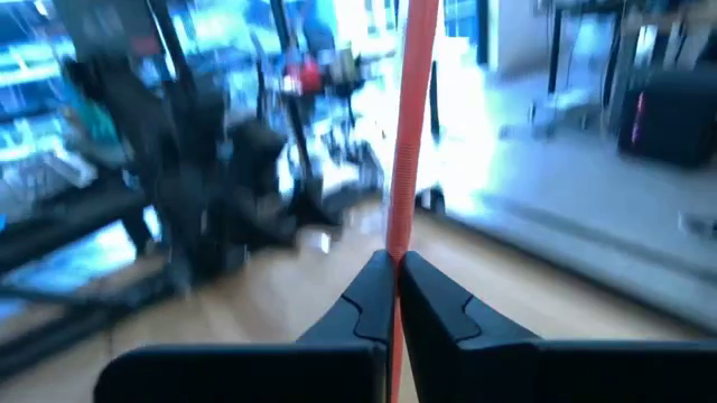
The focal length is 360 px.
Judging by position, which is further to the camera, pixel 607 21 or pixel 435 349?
pixel 607 21

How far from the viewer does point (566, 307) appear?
450 millimetres

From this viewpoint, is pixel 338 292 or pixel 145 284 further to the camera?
pixel 145 284

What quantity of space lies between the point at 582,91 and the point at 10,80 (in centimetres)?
431.2

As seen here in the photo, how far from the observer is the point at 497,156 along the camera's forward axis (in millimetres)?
2710

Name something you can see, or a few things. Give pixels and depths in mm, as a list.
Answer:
- thin red rod (411, 102): 84 mm

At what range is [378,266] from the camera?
0.300ft

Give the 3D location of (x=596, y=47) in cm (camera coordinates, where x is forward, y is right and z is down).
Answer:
(322.2, 206.4, -138.0)

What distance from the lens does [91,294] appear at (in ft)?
1.726

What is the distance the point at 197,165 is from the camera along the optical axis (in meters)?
0.414

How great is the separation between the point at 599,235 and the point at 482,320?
2.056m

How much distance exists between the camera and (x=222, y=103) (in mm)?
397

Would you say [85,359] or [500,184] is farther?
[500,184]

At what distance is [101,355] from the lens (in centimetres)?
49.6

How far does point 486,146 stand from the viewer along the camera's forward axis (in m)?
2.902

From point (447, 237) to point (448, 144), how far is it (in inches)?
99.30

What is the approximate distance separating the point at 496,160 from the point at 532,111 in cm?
104.5

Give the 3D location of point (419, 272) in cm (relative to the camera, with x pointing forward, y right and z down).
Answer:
(8.8, 1.3, 1.7)
